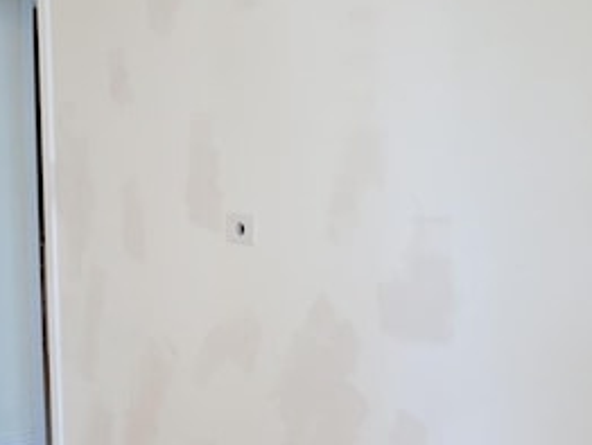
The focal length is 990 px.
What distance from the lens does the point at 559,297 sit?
76.0 inches

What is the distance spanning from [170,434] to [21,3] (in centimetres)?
219

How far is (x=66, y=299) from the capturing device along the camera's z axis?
3.33 metres

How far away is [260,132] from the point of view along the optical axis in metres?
2.54

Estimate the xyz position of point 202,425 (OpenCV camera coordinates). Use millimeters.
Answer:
(-269, 582, 2807)

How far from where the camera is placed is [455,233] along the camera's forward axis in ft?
6.89

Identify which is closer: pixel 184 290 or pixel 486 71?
pixel 486 71

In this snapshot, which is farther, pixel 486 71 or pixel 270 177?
pixel 270 177

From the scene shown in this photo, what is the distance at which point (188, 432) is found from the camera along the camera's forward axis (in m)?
2.86

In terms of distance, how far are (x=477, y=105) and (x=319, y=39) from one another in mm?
484

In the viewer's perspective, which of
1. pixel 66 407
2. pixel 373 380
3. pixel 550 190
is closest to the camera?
pixel 550 190

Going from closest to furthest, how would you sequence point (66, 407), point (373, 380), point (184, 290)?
1. point (373, 380)
2. point (184, 290)
3. point (66, 407)

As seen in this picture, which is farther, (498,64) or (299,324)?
(299,324)

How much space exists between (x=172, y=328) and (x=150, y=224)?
32 cm

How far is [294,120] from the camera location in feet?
8.02

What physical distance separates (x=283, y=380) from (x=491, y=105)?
0.92 metres

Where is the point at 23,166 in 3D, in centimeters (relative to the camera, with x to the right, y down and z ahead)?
(-118, -24, 427)

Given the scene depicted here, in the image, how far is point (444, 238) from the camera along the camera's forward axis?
2121 millimetres

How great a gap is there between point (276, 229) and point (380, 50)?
54 cm

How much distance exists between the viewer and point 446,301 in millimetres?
2128

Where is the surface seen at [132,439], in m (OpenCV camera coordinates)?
(-0.52, 0.69, 3.10)

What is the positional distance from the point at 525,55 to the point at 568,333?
1.78ft

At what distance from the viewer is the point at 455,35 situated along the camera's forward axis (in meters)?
2.09
